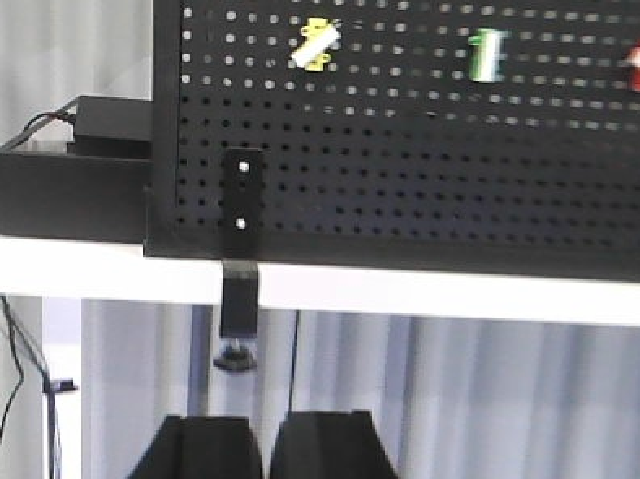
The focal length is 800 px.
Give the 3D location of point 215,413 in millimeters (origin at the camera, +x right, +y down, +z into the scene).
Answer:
(-169, 282, 1280)

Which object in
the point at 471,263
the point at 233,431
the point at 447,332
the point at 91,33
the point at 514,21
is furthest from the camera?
the point at 447,332

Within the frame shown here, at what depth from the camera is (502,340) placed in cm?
146.0

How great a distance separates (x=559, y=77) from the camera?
63.6 centimetres

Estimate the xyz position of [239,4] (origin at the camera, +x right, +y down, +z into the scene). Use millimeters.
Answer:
(-59, -174, 594)

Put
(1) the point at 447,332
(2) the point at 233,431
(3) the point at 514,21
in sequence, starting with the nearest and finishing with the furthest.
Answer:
(2) the point at 233,431 → (3) the point at 514,21 → (1) the point at 447,332

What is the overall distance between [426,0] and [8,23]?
865 mm

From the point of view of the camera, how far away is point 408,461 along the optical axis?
1490 mm

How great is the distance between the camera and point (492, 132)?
64.1 centimetres

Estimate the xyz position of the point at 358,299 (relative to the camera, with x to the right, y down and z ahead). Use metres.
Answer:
(0.031, 0.048, 0.643)

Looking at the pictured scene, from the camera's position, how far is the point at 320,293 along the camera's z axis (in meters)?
0.64

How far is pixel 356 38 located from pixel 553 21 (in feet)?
0.49

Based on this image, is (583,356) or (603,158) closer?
(603,158)

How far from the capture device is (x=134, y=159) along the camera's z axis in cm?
64.8

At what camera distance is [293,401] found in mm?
1411

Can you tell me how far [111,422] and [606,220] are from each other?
1.05 m

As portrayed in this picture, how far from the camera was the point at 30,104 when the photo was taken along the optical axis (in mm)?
1294

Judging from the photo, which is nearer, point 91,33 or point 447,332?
point 91,33

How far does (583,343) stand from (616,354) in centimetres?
5.8

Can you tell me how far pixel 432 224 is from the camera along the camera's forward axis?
65.8 centimetres

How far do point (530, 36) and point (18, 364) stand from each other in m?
1.06

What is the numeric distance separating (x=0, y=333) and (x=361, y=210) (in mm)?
929
